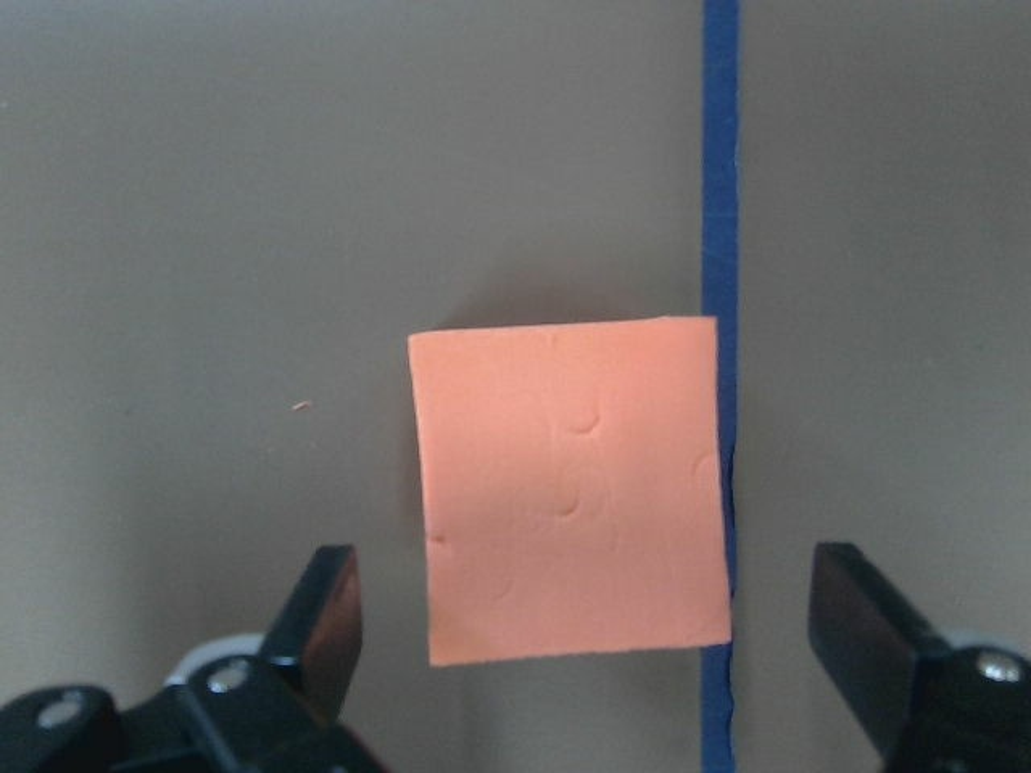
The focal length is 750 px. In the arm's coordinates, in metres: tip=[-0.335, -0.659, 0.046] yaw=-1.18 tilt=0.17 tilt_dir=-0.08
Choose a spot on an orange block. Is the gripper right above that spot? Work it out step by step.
Orange block: at (567, 435)
Where the gripper would land: (582, 566)
Offset right in the image ≈ -0.005 m
Offset up in the image ≈ 0.030 m
Image right, in the arm's axes = (cos(yaw), sin(yaw)) = (cos(-1.18), sin(-1.18)) = (0.381, -0.925)
Image up, in the arm's axes = (-sin(yaw), cos(yaw)) = (0.925, 0.381)
Move = offset right * image right + offset up * image up = -0.005 * (0.381, -0.925) + 0.030 * (0.925, 0.381) = (0.026, 0.016) m
Target = tip + move = (-0.335, -0.659) + (0.026, 0.016) = (-0.309, -0.643) m
Distance to move = sqrt(0.026^2 + 0.016^2) = 0.031 m
Lined up (within 0.02 m)? 0.031 >= 0.02, so no
